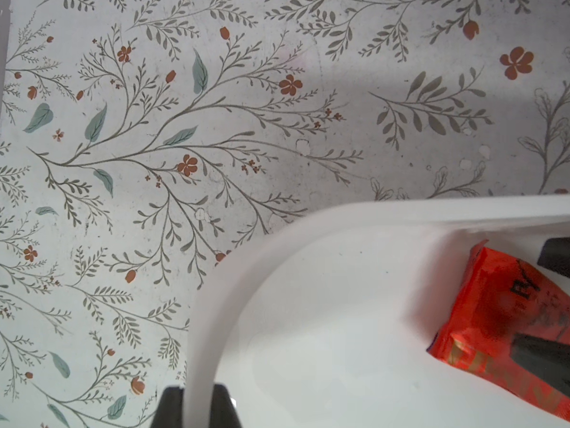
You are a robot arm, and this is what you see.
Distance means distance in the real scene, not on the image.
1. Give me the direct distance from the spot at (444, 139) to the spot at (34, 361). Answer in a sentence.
The spot at (34, 361) lies at a distance from the spot at (444, 139) of about 355 millimeters.
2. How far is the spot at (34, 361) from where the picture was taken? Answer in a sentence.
In this image, the depth of the spot at (34, 361) is roughly 238 millimeters.
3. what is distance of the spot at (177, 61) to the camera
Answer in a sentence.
The camera is separated from the spot at (177, 61) by 246 millimeters.
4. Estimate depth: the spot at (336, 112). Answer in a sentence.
From the look of it, the spot at (336, 112) is 237 millimeters from the camera.
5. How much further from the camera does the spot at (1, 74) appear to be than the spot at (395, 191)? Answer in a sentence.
The distance from the camera to the spot at (1, 74) exceeds that to the spot at (395, 191) by 35 millimeters.
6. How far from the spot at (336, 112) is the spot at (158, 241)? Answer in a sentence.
A string stretched from the spot at (158, 241) to the spot at (336, 112) would measure 157 millimeters.
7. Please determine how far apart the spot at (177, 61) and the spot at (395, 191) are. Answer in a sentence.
The spot at (395, 191) lies at a distance from the spot at (177, 61) of about 184 millimeters.
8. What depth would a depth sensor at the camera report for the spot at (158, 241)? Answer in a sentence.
In this image, the depth of the spot at (158, 241) is roughly 239 millimeters.
